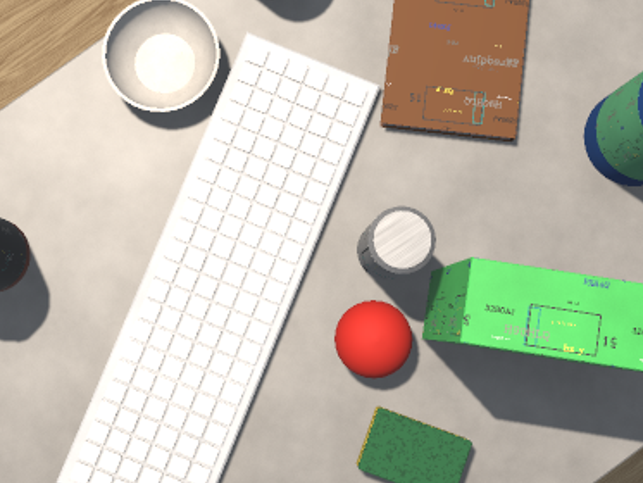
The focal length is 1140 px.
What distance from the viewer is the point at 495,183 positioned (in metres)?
1.033

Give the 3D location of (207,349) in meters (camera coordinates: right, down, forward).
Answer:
(-0.100, 0.094, 0.996)

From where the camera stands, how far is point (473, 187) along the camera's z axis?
3.386 feet

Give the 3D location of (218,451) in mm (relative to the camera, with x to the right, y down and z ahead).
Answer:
(-90, 182, 990)

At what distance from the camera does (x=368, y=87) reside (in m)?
1.021

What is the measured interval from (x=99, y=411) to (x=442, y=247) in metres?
0.336

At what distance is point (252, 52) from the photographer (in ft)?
3.334

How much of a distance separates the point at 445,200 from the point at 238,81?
8.44 inches

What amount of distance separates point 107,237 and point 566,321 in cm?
42.3

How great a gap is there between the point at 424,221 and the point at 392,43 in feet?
0.672

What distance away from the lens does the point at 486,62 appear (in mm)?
1020

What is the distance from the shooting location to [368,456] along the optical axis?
3.227ft

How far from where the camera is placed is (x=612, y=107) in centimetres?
95.4

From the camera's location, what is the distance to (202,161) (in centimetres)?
101.0

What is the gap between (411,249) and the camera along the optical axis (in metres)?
0.891

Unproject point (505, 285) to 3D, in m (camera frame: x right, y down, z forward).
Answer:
(0.129, 0.031, 0.809)
